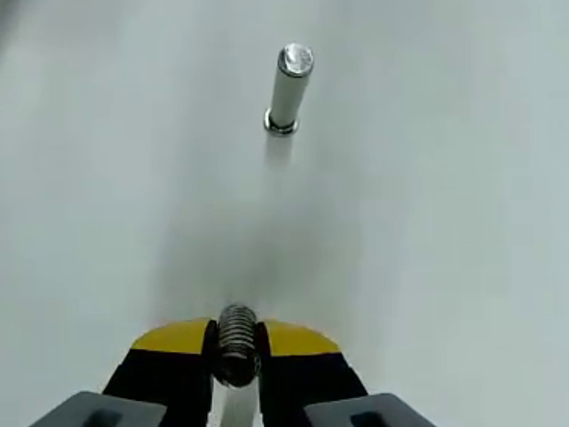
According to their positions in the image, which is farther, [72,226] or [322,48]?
[322,48]

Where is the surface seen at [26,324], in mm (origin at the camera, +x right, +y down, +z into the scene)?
(-134, 65, 126)

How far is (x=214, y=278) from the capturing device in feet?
0.458

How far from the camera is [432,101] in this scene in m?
0.159

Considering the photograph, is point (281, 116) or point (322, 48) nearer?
point (281, 116)

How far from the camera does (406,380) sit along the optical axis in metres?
0.145

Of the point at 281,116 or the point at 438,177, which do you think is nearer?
the point at 281,116

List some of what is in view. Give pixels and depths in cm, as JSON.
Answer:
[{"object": "spring", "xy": [235, 348], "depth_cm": 10.1}]

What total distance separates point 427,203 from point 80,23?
22.4cm

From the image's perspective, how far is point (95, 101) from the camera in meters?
0.140

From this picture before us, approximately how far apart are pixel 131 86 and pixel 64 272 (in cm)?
10.2

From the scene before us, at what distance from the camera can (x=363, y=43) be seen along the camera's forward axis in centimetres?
15.8

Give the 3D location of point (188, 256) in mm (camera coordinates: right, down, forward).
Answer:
(-42, 20, 139)

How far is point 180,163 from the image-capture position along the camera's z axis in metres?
0.142

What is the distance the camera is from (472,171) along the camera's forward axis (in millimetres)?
158

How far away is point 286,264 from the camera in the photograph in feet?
0.471

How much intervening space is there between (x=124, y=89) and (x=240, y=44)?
65 millimetres

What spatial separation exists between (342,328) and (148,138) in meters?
0.129
